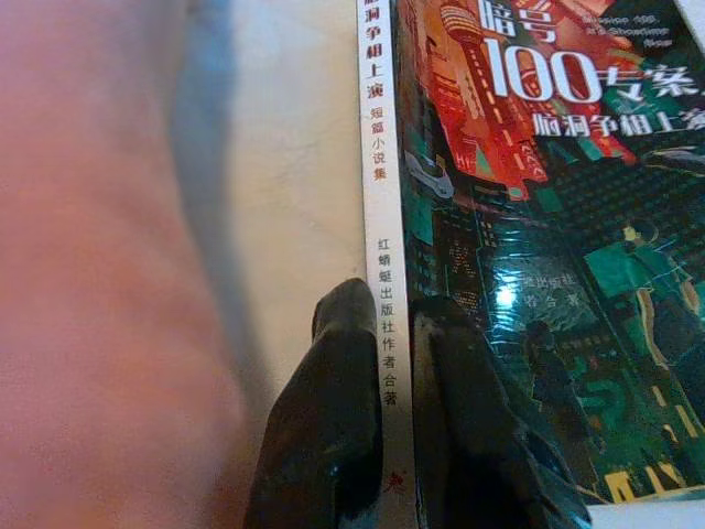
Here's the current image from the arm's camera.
> Please tell me the depth of pixel (588, 299) as seen from the camera. [centimetres] No need to be exact. Just the number.
13
> Does pixel (403, 475) fall at a range of less than 7 cm from the camera?
Nope
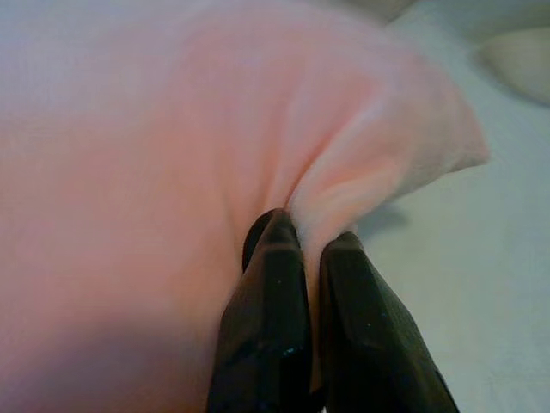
> Please tell me the depth of pixel (221, 252) as seen from the camera. [centimetres] No need to be exact. Just the number.
9
> Does pixel (229, 275) fall at a range of less than 13 cm from the camera?
Yep
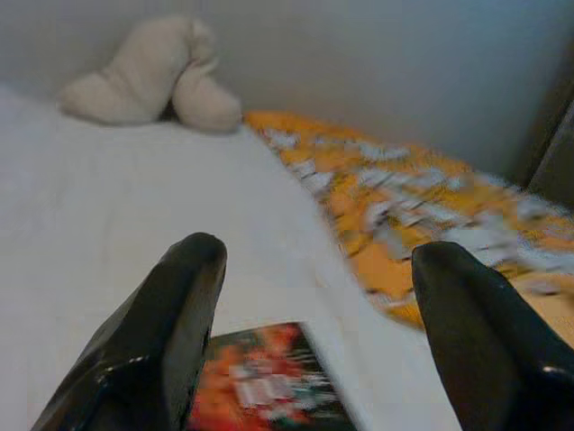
> Please tell me the depth of pixel (72, 84) as seen from the camera. [centimetres] No need to be exact. Just the number.
91
> Does pixel (394, 181) fall at a range of less than 130 cm from the camera?
Yep
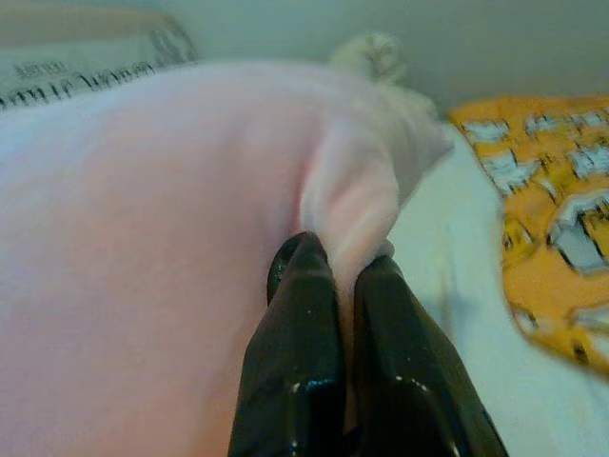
> Please tell me the depth of pixel (183, 259) as seen from the camera. [centimetres] No need to be exact. Just the number.
10
> Does pixel (188, 327) fall at a range of less than 14 cm from the camera?
Yep
